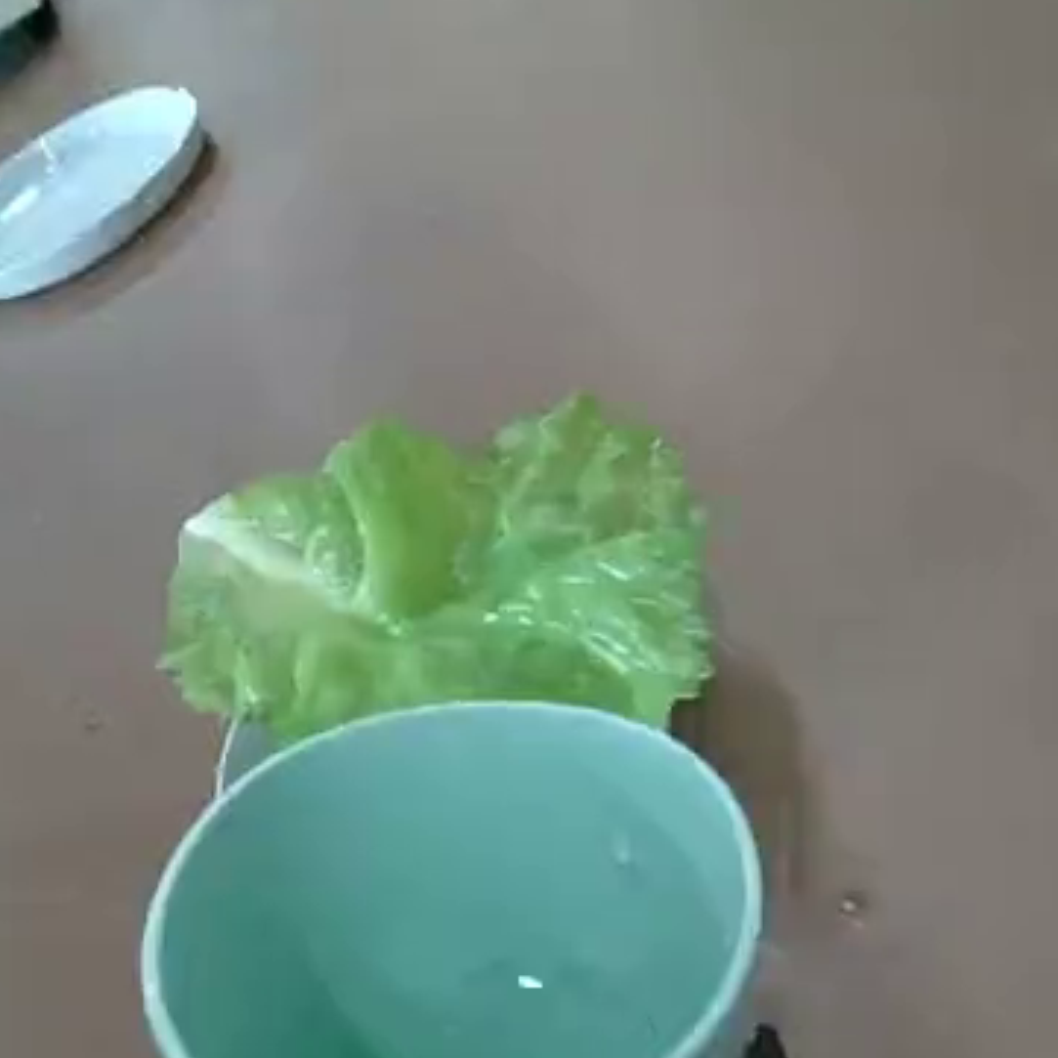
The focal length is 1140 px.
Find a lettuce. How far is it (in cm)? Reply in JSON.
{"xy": [408, 572], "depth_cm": 28.8}
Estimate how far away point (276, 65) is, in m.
0.70
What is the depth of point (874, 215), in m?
0.40
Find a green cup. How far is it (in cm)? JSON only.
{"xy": [452, 939], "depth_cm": 15.1}
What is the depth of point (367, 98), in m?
0.62
